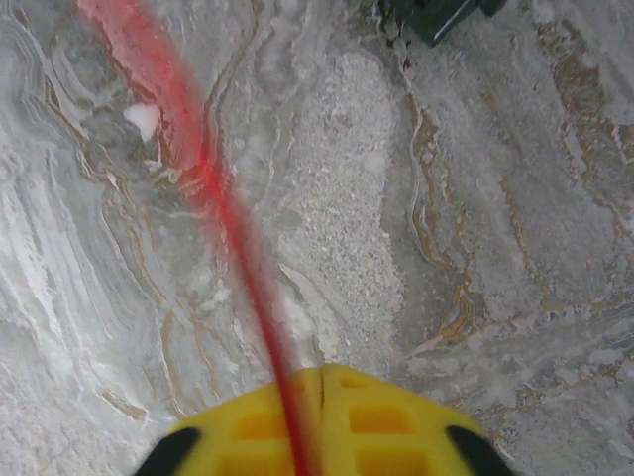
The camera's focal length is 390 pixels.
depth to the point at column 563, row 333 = 19.7 cm
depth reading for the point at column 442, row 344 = 19.6 cm
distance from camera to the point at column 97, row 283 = 19.7 cm
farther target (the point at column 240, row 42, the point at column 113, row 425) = the point at column 240, row 42
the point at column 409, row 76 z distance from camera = 21.5 cm
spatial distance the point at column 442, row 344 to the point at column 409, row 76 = 14.6 cm
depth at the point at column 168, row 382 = 19.1 cm
